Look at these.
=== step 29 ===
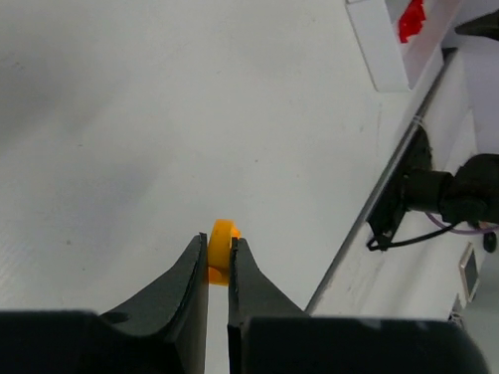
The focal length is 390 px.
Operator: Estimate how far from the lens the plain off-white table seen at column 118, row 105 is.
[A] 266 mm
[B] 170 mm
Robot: [A] 266 mm
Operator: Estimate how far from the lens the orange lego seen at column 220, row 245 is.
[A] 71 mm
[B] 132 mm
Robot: [B] 132 mm
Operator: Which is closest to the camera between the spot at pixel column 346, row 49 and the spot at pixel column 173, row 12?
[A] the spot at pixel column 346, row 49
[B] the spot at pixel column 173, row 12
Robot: [B] the spot at pixel column 173, row 12
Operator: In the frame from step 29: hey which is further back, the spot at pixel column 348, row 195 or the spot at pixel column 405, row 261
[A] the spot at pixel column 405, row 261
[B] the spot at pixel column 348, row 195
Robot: [A] the spot at pixel column 405, row 261
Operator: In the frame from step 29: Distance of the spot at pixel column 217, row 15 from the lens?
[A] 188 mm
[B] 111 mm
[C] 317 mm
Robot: [C] 317 mm
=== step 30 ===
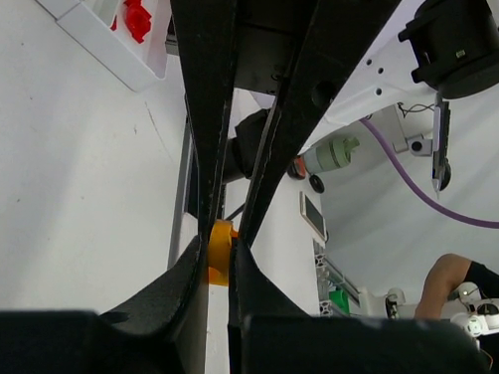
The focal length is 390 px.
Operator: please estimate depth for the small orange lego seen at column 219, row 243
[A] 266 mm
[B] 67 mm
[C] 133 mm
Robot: [C] 133 mm
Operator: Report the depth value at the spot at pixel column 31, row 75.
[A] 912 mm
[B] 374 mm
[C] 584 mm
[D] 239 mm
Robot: [B] 374 mm
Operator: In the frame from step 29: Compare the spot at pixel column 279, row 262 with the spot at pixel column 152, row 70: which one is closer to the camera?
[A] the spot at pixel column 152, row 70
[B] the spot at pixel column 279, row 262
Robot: [A] the spot at pixel column 152, row 70
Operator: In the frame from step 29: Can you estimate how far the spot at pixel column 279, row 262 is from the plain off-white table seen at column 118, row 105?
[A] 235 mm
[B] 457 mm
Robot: [A] 235 mm
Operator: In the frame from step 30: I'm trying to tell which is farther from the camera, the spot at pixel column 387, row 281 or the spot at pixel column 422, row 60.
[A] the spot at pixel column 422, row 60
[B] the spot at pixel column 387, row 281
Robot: [B] the spot at pixel column 387, row 281
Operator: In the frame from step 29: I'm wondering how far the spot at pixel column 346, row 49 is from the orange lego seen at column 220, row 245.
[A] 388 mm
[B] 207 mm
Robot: [A] 388 mm
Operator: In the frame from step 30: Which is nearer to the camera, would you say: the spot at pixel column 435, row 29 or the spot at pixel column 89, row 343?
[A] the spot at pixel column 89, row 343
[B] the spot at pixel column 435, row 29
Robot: [A] the spot at pixel column 89, row 343
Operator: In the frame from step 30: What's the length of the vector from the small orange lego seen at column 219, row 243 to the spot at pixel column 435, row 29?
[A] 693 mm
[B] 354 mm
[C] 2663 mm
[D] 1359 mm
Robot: [B] 354 mm
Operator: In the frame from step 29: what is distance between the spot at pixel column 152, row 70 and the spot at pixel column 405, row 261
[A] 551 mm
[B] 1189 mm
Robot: [A] 551 mm
